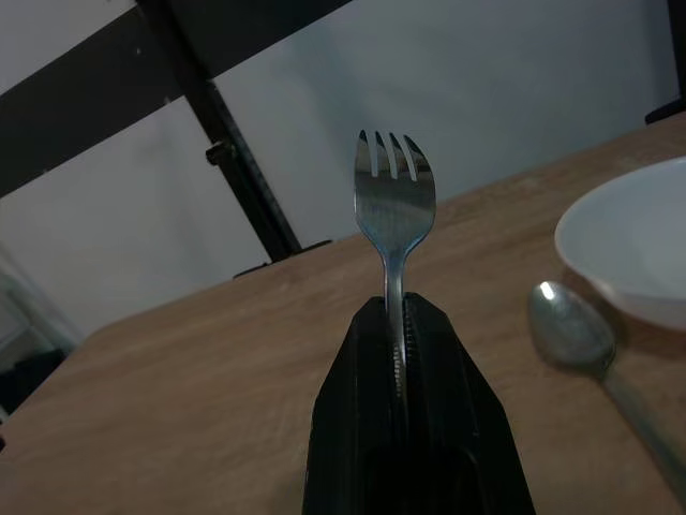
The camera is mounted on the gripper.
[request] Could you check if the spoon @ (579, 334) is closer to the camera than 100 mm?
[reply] no
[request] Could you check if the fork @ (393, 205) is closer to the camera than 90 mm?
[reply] no
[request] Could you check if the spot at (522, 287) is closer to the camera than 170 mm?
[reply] no
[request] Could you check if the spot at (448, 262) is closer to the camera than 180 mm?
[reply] no
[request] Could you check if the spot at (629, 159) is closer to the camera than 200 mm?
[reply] no
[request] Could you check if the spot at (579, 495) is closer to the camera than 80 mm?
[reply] no
